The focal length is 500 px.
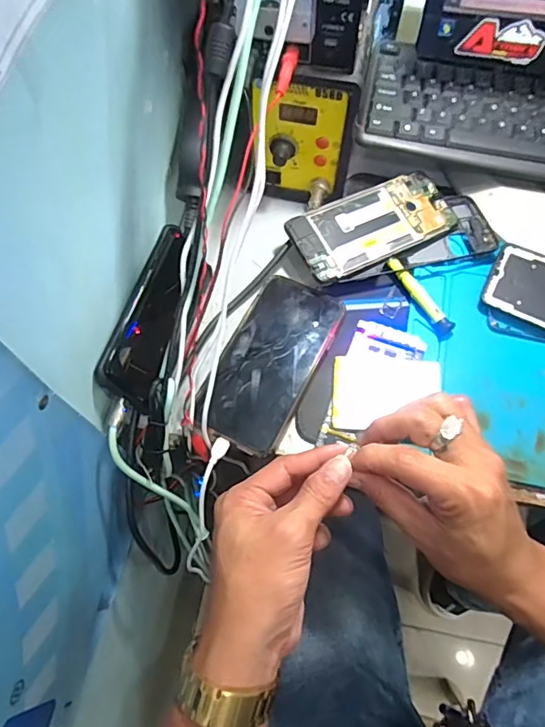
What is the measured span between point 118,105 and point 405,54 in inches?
12.28

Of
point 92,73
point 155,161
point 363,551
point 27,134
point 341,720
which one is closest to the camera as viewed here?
point 27,134

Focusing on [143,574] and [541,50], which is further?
[143,574]

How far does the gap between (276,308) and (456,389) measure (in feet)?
0.557

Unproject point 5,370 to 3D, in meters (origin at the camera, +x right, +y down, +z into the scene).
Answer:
(-0.139, 0.004, 0.262)

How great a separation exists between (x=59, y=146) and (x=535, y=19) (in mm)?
401

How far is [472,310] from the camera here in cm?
45.4

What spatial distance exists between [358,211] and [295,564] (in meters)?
0.328

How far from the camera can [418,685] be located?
947 mm

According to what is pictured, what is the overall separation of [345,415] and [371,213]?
19.9 centimetres

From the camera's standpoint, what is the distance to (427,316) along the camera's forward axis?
450mm

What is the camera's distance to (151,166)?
1.345 ft

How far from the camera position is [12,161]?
246 millimetres

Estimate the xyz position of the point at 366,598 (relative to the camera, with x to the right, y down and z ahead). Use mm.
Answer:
(100, 249, 535)

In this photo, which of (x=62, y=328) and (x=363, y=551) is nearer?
(x=62, y=328)

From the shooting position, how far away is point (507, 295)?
1.476 ft

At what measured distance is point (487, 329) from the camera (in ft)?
1.468

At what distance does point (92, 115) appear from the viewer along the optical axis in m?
0.311

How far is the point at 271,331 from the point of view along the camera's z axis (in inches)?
17.30

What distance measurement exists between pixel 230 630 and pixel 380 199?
1.277 feet

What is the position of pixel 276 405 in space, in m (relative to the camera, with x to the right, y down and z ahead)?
(0.004, 0.034, 0.415)

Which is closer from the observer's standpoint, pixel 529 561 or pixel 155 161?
pixel 529 561

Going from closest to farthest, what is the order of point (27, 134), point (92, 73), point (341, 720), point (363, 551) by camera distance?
1. point (27, 134)
2. point (92, 73)
3. point (341, 720)
4. point (363, 551)
